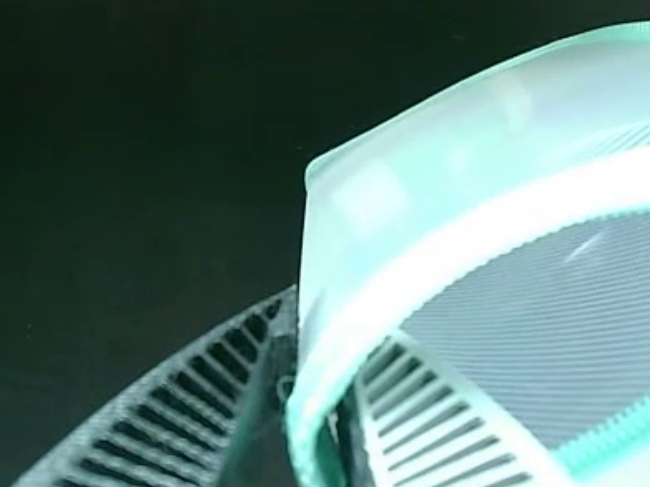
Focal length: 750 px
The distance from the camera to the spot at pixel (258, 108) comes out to 33.0 cm.
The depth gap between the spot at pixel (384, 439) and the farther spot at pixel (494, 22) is 22.4 cm.
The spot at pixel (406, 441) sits 9.9 cm from the camera.
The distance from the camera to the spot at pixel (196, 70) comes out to 33.7 cm.
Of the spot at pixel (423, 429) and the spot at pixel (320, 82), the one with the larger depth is the spot at pixel (320, 82).
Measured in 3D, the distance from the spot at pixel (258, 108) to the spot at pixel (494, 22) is 11.1 cm.
